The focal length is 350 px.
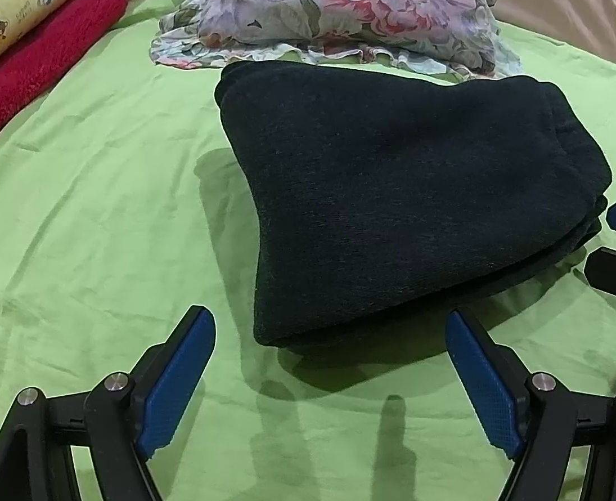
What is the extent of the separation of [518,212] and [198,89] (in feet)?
0.916

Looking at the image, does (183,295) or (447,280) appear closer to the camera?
(447,280)

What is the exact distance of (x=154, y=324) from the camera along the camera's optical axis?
156mm

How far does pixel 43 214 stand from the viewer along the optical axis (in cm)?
18.5

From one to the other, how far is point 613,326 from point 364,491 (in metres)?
0.196

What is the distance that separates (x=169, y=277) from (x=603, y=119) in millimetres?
528

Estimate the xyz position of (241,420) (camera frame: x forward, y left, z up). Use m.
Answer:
(0.134, 0.029, -0.073)

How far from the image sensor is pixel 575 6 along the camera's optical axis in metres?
0.353

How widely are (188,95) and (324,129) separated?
193 millimetres

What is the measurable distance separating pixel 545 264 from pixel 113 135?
314mm

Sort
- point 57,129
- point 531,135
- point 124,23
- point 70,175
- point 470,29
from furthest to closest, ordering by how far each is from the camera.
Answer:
point 124,23
point 470,29
point 57,129
point 70,175
point 531,135

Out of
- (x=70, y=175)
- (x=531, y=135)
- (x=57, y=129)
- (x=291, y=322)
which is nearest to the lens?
(x=291, y=322)

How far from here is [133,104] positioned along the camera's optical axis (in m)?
0.266

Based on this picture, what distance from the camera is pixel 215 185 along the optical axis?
0.213m

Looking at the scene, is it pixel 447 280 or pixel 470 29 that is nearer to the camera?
pixel 447 280

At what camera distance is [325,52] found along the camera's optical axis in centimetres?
33.2

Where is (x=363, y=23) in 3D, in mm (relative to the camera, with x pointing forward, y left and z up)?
(312, -57, 242)

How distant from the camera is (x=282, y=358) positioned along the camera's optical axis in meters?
0.153

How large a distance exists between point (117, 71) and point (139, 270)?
0.273m

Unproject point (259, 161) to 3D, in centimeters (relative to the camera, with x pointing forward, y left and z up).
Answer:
(14.3, 2.1, 3.7)

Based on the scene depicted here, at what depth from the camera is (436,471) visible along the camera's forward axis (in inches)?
4.83

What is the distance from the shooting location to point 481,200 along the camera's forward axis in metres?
0.146

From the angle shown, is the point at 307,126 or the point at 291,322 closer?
the point at 291,322
